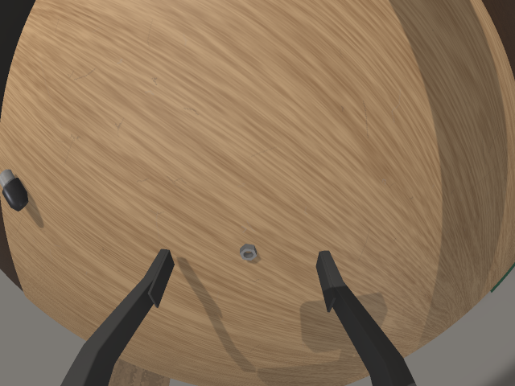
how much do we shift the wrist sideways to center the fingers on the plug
18.8 centimeters left
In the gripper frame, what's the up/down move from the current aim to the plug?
5.1 centimeters up
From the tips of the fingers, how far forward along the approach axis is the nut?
around 0.9 centimeters
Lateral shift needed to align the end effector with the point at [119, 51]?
6.3 centimeters left
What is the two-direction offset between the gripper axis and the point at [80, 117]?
9.6 centimeters left, 9.2 centimeters up
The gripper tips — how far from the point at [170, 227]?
around 5.0 centimeters
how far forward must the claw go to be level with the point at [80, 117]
around 0.9 centimeters
